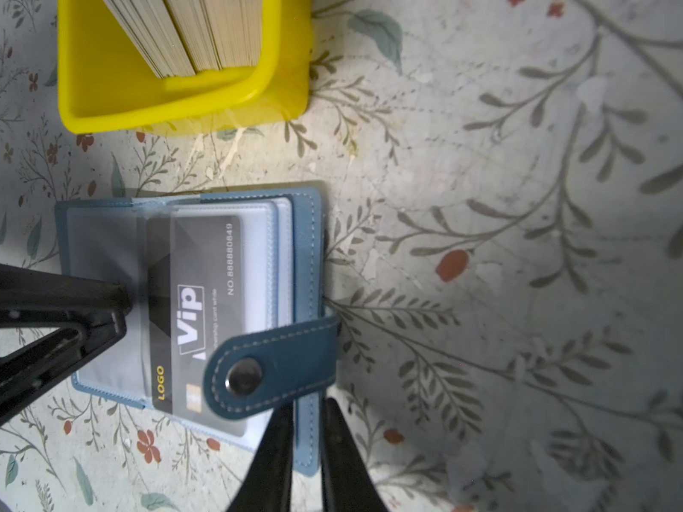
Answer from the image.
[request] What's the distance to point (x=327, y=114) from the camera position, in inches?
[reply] 4.3 inches
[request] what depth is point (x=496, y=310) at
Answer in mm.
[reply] 96 millimetres
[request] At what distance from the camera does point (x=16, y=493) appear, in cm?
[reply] 19.7 centimetres
